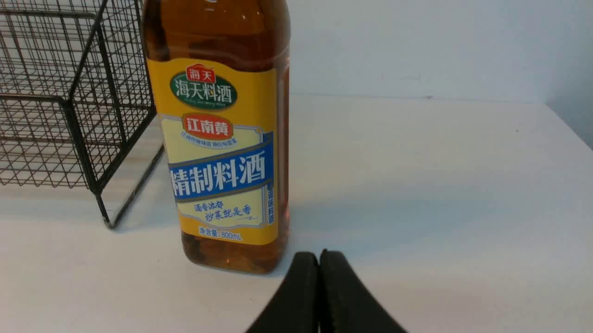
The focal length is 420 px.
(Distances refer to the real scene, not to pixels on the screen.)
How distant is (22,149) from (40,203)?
10.0cm

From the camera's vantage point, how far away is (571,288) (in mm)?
327

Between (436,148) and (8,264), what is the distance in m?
0.425

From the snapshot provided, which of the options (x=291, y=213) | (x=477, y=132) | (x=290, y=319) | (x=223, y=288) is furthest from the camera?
(x=477, y=132)

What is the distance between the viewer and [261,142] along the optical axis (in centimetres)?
25.0

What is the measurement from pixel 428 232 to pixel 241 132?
0.206 meters

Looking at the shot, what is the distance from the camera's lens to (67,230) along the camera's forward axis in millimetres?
356

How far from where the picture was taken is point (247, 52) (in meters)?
0.216

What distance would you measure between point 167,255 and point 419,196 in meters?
0.239

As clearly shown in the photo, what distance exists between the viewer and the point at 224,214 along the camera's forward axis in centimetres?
28.9

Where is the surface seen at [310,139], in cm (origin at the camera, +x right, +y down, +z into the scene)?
(0.6, -4.1, 49.6)

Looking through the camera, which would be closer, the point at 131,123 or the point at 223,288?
the point at 223,288

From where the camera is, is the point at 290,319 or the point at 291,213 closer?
the point at 290,319

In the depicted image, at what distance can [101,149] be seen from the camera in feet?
1.440

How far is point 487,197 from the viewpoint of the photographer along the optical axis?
1.365 feet

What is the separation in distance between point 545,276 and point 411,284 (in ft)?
0.360

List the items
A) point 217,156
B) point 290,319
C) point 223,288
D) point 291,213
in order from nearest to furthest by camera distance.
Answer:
point 290,319, point 217,156, point 223,288, point 291,213

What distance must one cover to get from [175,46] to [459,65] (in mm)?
445

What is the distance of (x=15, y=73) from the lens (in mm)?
572

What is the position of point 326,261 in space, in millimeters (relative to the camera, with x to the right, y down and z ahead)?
(5, 22, 107)

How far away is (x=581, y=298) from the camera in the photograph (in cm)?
31.9

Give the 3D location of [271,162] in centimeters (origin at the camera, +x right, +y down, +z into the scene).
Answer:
(-2.1, -0.8, 26.2)

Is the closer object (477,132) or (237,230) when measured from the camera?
(237,230)
